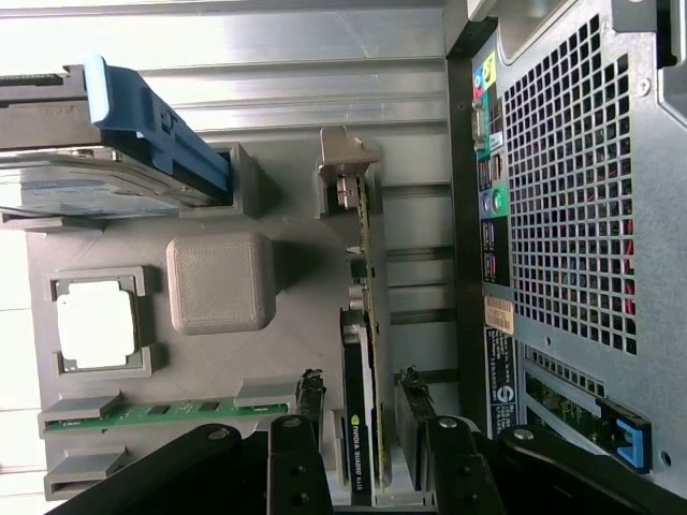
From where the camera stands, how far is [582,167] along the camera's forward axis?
0.150 m

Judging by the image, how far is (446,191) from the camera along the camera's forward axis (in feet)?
0.877

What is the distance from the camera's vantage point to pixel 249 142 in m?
0.260

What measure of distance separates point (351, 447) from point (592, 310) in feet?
0.380

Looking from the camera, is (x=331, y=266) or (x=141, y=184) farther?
(x=331, y=266)

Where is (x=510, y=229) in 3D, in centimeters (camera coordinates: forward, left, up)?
(21.1, -8.4, 1.7)

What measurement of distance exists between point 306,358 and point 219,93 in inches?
6.83

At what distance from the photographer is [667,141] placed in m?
0.112

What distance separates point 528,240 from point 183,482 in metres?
0.169

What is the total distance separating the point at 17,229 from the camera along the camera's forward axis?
22.1cm

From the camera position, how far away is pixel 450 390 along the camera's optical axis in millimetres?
271

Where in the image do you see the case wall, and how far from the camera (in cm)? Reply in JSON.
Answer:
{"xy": [569, 215], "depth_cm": 16.1}

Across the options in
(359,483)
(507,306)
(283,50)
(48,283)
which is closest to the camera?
(359,483)

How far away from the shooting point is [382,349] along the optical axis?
0.881ft

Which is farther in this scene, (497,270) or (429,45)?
(429,45)

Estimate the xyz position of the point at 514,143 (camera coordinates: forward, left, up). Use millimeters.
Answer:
(203, -83, 57)

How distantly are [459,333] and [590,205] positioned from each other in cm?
12.9

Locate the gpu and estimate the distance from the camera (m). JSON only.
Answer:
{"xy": [365, 258], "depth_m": 0.184}

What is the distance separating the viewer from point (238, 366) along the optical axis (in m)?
0.261
